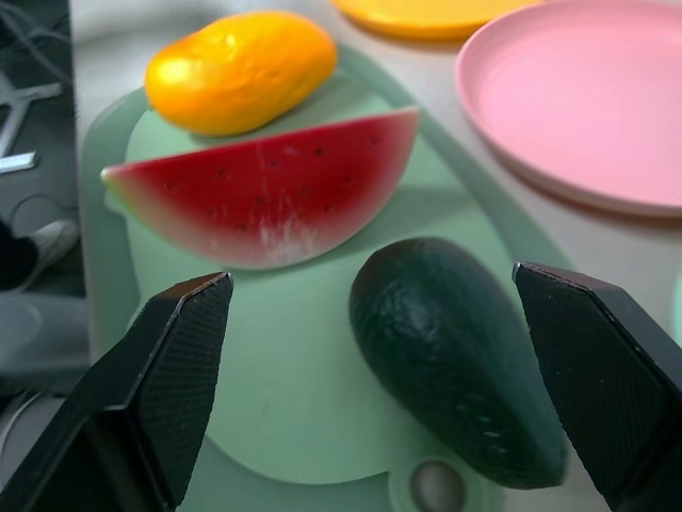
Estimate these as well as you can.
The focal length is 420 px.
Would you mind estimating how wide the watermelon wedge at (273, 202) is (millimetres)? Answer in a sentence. To grasp the watermelon wedge at (273, 202), the gripper must open about 62 mm.
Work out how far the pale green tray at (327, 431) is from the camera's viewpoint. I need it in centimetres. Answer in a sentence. From the viewpoint of this photo, the pale green tray at (327, 431) is 15 cm away.
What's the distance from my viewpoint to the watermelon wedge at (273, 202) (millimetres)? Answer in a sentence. The watermelon wedge at (273, 202) is at a depth of 189 mm.
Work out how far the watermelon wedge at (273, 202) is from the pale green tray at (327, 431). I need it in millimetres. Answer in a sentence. The 3D distance between the watermelon wedge at (273, 202) and the pale green tray at (327, 431) comes to 98 mm.
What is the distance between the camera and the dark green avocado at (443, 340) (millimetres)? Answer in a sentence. The range from the camera to the dark green avocado at (443, 340) is 121 mm.
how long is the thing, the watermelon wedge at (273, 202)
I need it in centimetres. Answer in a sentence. Physically, the watermelon wedge at (273, 202) is about 12 cm in length.
